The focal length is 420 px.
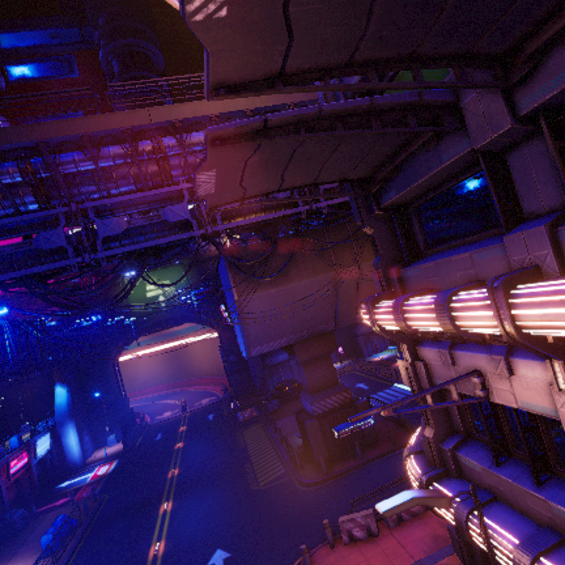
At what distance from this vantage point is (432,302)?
7.80 metres

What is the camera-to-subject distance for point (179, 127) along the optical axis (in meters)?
17.5

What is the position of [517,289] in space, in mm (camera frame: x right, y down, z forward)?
(3337, 98, 5635)

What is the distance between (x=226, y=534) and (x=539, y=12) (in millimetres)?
24031

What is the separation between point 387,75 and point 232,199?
185 inches

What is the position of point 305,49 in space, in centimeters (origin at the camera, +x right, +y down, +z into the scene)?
(25, -247, 430)

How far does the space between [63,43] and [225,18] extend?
2938 inches

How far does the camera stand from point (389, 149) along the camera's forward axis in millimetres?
8340

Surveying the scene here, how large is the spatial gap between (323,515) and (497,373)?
1601cm

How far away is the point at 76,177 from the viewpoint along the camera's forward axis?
730 inches

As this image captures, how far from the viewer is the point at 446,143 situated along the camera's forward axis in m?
7.27

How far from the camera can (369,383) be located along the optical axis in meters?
41.3

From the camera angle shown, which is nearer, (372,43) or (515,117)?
(372,43)

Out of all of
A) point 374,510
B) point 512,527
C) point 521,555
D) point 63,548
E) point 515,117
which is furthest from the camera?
point 63,548

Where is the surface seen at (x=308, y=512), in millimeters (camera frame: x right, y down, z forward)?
(1366, 11263, 21226)

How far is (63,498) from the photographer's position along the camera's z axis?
120 ft

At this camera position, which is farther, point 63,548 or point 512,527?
point 63,548

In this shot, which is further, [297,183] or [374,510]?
[374,510]

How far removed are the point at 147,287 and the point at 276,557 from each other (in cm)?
3893

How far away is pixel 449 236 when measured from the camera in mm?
9143

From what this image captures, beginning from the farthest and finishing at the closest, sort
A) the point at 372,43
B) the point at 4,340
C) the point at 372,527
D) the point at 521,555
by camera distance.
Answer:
the point at 4,340
the point at 372,527
the point at 521,555
the point at 372,43

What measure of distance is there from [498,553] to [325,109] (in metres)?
8.65

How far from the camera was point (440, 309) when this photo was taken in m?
7.32
